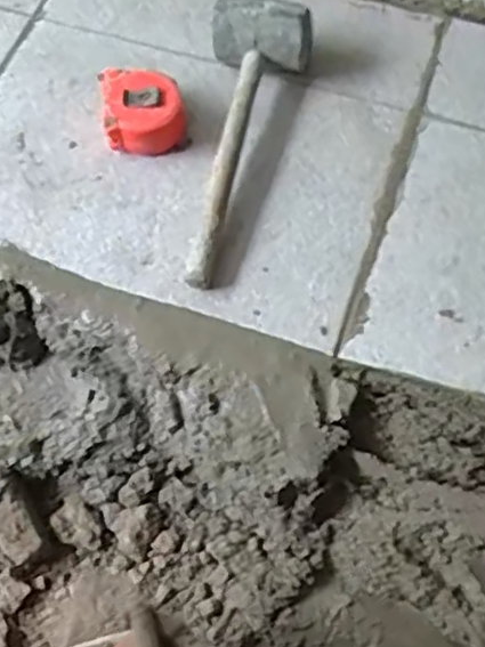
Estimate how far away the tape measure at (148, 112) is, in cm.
67.2
